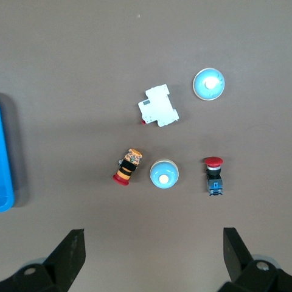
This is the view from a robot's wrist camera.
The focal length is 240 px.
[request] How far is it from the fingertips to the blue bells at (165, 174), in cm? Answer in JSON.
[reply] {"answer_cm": 33.1}
